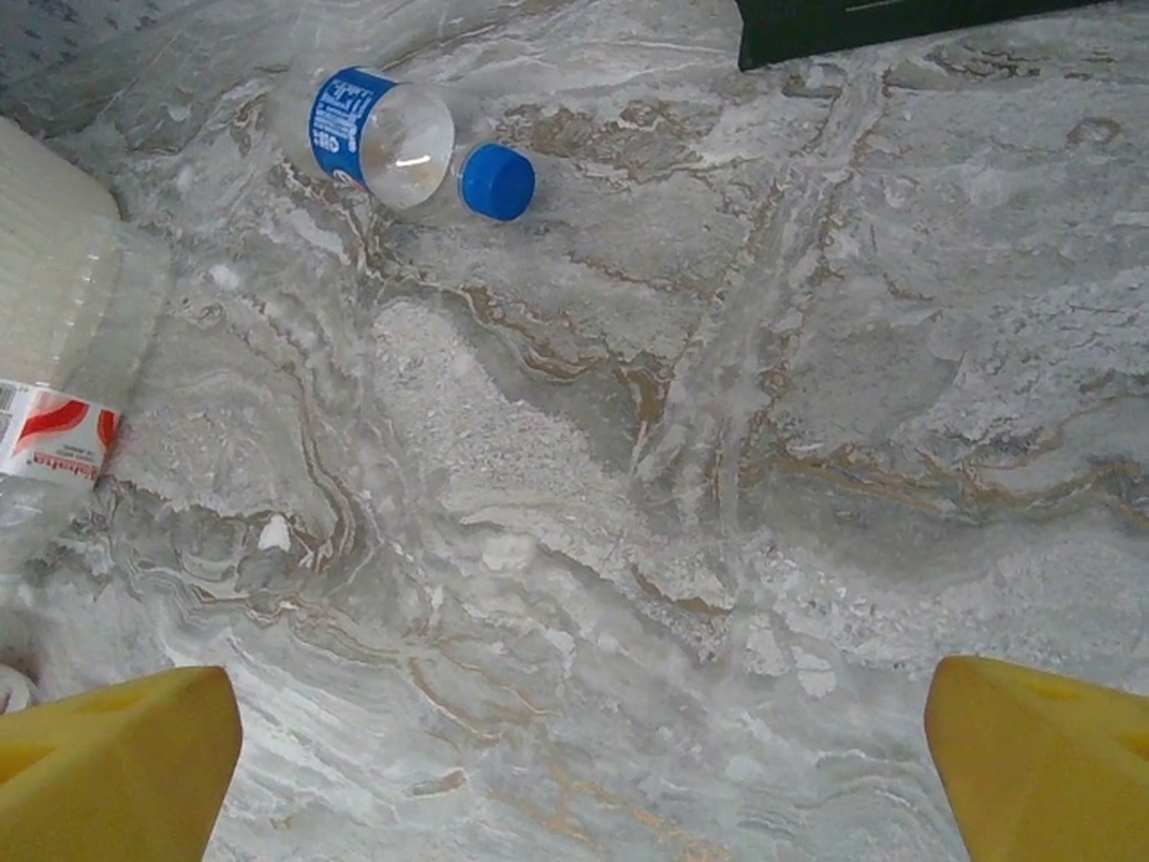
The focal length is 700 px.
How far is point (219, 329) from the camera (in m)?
0.411
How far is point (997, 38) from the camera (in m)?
0.263
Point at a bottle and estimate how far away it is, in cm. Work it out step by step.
Location: (417, 144)
Edges: (387, 207), (417, 85)
Apparent span = sqrt((417 - 387)^2 + (207 - 85)^2) = 126 px
Real span ≈ 5.7 cm
Depth = focal length * real span / apparent span = 700 * 5.7 / 126 = 31.7 cm
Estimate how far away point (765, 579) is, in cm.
24.1
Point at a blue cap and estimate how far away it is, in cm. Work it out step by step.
Location: (496, 187)
Edges: (463, 169), (532, 195)
Apparent span = sqrt((532 - 463)^2 + (195 - 169)^2) = 74 px
Real span ≈ 3.2 cm
Depth = focal length * real span / apparent span = 700 * 3.2 / 74 = 30.3 cm
